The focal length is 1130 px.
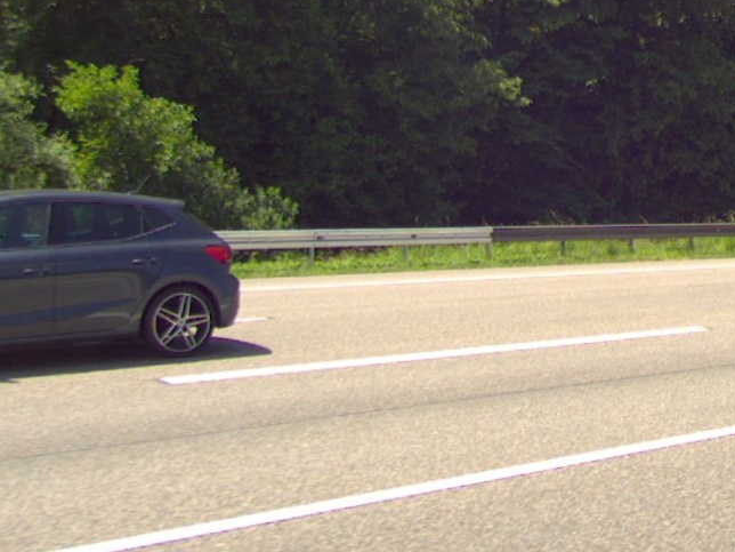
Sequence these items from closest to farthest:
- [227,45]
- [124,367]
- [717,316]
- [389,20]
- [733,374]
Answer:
[733,374] → [124,367] → [717,316] → [227,45] → [389,20]

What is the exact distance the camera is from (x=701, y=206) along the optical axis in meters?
39.2

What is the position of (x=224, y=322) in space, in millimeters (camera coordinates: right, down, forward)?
(-1235, 394, 10721)

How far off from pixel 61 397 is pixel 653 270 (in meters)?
14.2

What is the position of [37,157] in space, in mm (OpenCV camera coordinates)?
(-6417, -2320, 24138)

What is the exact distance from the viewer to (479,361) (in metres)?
9.91

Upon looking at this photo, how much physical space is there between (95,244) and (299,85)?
2058 centimetres

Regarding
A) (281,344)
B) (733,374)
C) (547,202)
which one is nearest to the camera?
(733,374)

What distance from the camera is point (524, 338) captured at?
11.4m

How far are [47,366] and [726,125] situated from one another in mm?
37599

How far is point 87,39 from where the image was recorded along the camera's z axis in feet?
99.0

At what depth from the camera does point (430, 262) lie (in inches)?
874

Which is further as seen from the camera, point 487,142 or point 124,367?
point 487,142

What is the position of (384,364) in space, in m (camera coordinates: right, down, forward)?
(0.17, 0.72, 9.90)

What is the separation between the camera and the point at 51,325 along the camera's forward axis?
32.7 feet

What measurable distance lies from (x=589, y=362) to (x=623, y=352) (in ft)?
2.54

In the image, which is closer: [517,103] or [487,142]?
[517,103]

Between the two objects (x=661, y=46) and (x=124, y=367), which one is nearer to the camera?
(x=124, y=367)

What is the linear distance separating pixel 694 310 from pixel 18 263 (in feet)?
25.8

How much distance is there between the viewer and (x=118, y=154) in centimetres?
2458

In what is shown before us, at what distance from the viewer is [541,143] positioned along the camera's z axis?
1514 inches

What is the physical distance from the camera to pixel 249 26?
31643 mm

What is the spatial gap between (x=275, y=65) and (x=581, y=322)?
21405 mm
